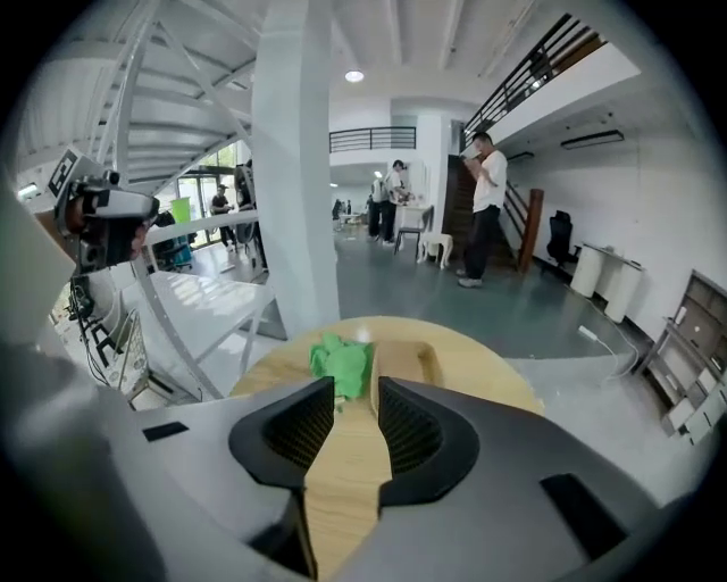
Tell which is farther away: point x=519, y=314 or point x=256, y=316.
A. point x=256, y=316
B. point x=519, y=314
B.

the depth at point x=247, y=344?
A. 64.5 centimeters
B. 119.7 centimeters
A.

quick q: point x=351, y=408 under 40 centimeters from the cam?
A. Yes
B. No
A.

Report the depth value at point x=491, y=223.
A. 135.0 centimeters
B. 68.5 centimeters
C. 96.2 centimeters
A.

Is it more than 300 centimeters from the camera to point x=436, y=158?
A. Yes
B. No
B.

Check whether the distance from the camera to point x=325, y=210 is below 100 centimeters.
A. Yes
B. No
A.

